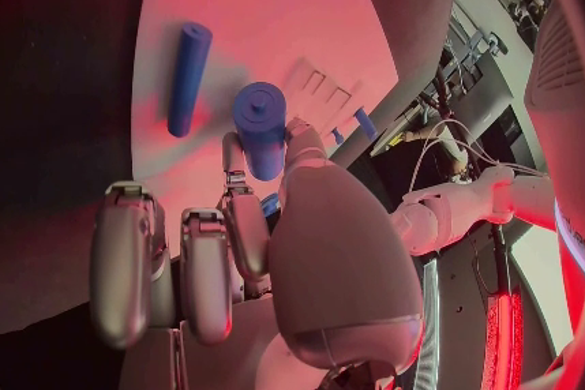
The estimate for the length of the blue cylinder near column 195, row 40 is 47 millimetres.
